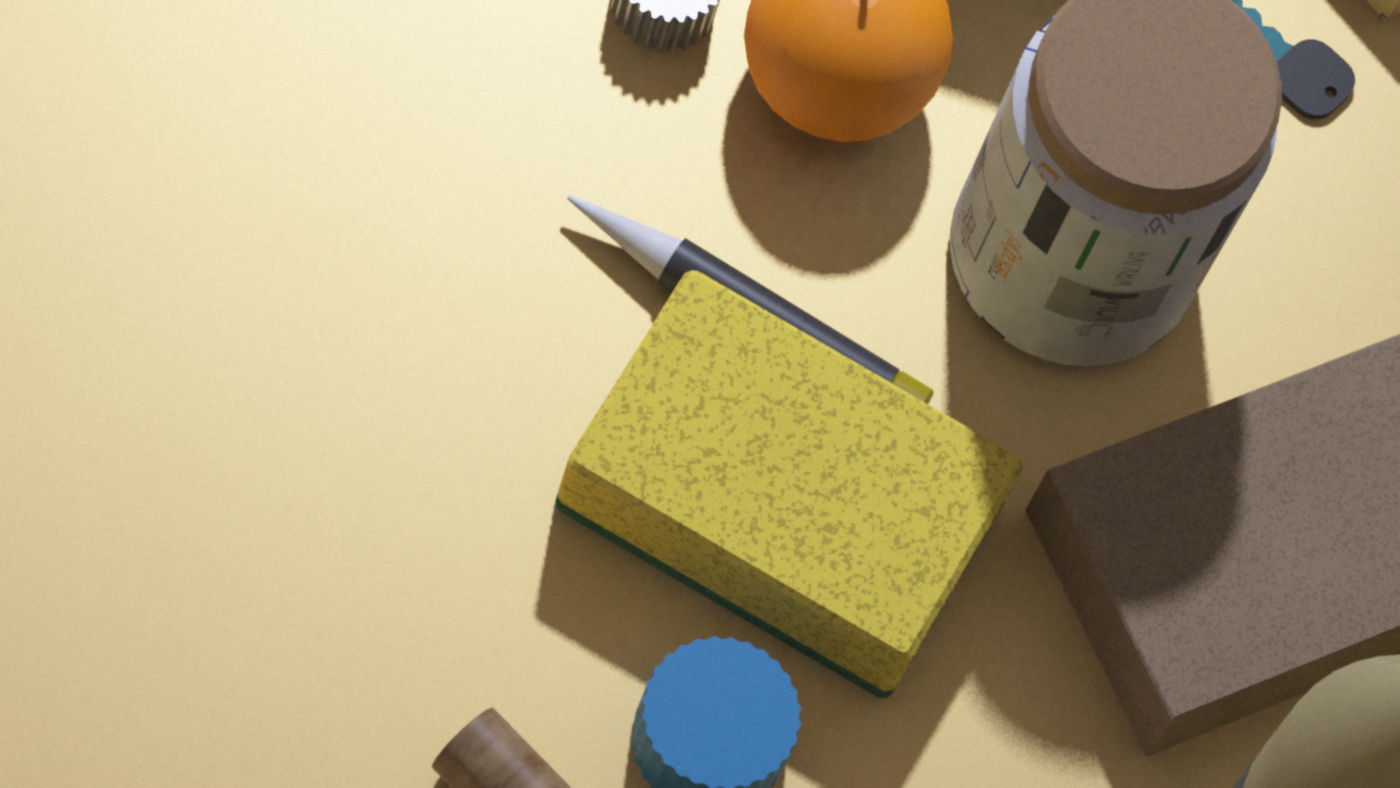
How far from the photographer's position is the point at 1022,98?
4.869 feet

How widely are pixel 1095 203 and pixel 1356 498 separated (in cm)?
13.1

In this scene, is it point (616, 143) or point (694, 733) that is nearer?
point (694, 733)

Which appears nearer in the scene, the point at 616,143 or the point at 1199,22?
the point at 1199,22

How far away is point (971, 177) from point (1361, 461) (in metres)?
0.143

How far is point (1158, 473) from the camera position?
5.003 feet

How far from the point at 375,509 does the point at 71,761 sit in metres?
0.118

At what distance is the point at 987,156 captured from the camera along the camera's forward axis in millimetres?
1522

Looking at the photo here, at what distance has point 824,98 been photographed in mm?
1548

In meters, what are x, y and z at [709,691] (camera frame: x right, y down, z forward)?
(0.003, 0.085, 1.490)

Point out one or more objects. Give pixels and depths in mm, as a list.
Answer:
- key (1307, 71): 1618 mm
- sponge (786, 483): 1505 mm

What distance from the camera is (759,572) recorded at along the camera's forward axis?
149.5 cm

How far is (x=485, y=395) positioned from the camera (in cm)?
154.2

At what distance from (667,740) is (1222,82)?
24.5 cm

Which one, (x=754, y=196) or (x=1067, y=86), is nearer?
(x=1067, y=86)

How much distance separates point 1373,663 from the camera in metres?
1.337

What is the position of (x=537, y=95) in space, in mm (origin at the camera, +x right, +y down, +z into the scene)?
(-50, -91, 1582)

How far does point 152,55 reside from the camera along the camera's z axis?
1569 mm
